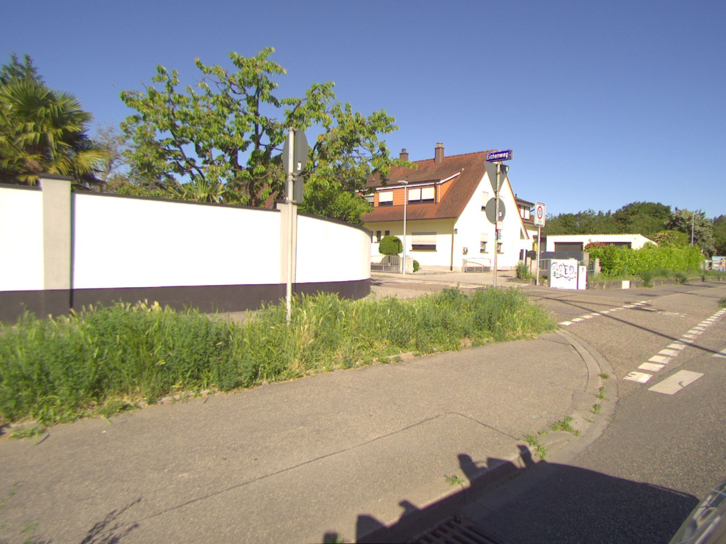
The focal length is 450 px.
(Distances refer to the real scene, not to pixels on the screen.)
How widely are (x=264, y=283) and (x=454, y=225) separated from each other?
64.1ft

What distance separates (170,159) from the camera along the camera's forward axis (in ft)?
35.1

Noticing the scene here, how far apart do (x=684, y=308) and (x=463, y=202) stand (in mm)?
14725

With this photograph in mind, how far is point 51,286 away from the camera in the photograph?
6744 millimetres

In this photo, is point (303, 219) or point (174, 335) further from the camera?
point (303, 219)

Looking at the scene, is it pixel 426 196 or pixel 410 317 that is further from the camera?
pixel 426 196

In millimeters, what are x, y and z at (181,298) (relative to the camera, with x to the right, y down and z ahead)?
(-3231, 453, 8053)

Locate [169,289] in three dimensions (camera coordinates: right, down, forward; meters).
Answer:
(-3.38, 0.29, 7.90)

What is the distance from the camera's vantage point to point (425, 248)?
28445 mm

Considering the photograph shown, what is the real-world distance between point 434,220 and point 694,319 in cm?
1781

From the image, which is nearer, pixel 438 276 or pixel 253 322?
pixel 253 322

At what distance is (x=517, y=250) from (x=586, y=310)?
21.6 meters

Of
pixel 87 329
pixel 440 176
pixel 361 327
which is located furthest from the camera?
pixel 440 176

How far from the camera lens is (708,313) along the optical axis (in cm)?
1214

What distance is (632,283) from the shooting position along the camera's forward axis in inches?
848

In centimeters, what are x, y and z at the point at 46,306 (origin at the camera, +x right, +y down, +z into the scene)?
(-471, 49, 674)

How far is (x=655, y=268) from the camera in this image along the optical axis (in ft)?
90.7

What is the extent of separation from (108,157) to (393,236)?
1861cm

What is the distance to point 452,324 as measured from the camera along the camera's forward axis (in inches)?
280

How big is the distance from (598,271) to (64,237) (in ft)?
67.8

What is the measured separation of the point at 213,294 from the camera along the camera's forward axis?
8414mm

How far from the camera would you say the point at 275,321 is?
5637 millimetres

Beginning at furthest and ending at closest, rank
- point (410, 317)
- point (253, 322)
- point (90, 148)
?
point (90, 148)
point (410, 317)
point (253, 322)
